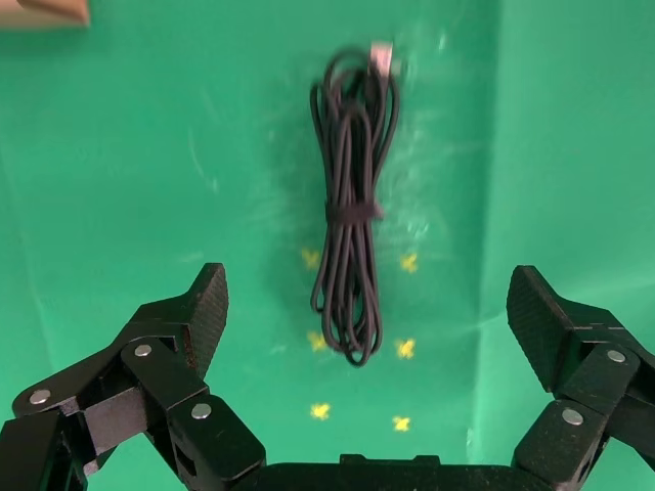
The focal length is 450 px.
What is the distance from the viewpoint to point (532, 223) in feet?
0.784

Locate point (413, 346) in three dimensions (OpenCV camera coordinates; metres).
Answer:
(0.054, 0.063, 0.275)

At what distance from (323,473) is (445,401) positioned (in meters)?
0.236

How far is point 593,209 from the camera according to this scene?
9.10 inches

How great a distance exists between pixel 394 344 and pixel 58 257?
228 mm

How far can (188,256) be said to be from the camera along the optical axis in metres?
0.283

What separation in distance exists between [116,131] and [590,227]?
273 mm

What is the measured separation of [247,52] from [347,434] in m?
0.249

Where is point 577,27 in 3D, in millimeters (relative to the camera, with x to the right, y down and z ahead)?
(119, -104, 207)

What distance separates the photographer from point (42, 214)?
0.960 ft

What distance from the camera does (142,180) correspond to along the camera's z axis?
27.3cm

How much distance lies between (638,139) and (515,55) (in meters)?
0.076

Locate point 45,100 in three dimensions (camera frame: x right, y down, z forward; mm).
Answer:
(-166, -85, 268)

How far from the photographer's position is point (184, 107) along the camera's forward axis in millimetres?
254

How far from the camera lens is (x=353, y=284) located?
0.263 metres

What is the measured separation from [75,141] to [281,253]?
0.141 metres

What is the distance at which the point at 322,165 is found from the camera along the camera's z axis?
0.250 m

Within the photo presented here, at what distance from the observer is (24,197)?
0.954ft
